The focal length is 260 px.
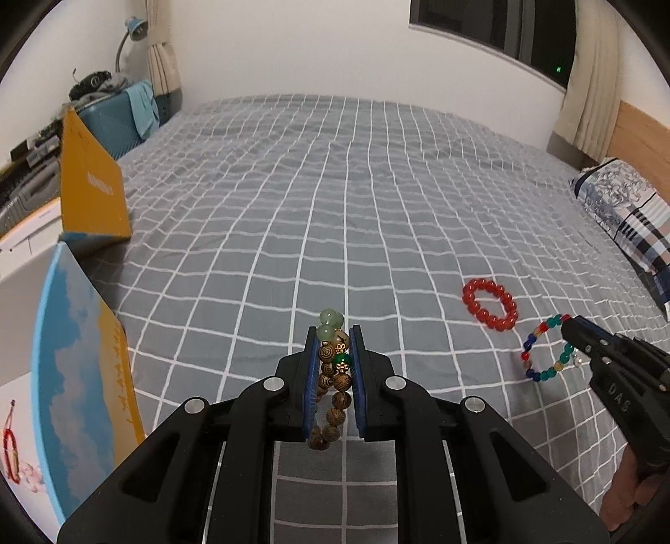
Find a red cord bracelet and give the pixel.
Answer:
(10, 456)

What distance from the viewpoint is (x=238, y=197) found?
394mm

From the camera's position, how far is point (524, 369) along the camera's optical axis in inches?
7.74

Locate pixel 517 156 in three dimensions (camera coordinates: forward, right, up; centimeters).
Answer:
(69.2, 67.8, 43.9)

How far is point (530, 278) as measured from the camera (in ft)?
0.96

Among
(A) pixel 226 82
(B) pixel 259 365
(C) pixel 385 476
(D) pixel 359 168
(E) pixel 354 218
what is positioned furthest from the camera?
(A) pixel 226 82

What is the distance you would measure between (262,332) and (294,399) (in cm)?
15.2

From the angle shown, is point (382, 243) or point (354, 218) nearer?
point (382, 243)

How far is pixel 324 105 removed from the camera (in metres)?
0.78

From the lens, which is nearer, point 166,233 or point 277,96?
point 166,233

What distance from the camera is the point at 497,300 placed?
0.27 metres

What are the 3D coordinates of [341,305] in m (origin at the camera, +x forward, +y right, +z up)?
(0.242, 0.008, -0.028)

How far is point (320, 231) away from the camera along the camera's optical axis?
32.9 cm

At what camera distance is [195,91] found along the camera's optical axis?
0.79 m

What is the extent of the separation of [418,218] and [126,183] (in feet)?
2.13

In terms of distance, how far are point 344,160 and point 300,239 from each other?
0.32 metres

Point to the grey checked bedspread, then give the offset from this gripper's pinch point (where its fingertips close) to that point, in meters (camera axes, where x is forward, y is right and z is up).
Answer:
(335, 209), offset (0.247, 0.003, 0.133)

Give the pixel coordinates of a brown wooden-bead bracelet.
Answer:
(332, 389)

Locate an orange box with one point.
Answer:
[90,188]

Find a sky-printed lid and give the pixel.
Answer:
(79,377)

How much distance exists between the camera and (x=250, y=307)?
230 mm

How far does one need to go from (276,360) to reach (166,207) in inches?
13.53
